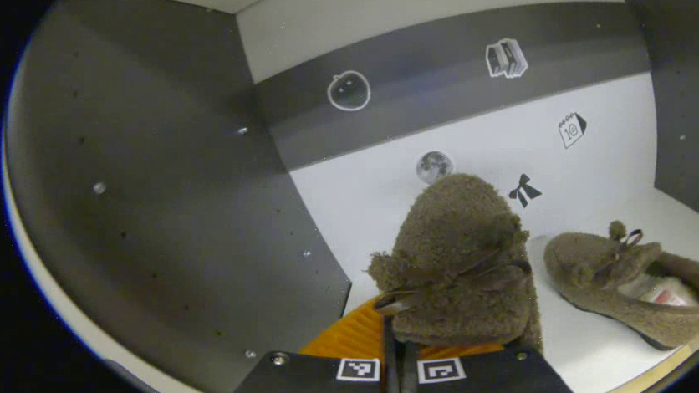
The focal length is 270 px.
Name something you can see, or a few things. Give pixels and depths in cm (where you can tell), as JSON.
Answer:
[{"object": "fuzzy brown shoe", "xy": [461, 263]}, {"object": "white shelf", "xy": [609, 347]}, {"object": "white back panel", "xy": [593, 171], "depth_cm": 18.3}]

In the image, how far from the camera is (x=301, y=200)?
24.1 cm

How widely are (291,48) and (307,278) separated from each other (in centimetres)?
21.4

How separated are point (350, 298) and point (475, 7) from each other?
325mm

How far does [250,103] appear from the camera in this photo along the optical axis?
7.78 inches

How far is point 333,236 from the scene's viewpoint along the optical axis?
255mm

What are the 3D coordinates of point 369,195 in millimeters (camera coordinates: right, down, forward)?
(17, -1, 233)

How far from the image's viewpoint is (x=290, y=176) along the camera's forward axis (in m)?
0.234

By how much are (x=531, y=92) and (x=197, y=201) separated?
25.6 cm

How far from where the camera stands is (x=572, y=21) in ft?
0.404

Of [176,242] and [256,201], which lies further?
[256,201]

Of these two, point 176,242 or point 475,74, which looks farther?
point 475,74

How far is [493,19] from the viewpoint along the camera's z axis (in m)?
0.146

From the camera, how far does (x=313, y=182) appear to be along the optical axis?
0.773ft

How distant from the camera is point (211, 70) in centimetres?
15.4

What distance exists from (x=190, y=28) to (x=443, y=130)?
219mm

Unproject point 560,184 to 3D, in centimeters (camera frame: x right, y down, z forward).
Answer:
(19.8, -0.5, 19.6)
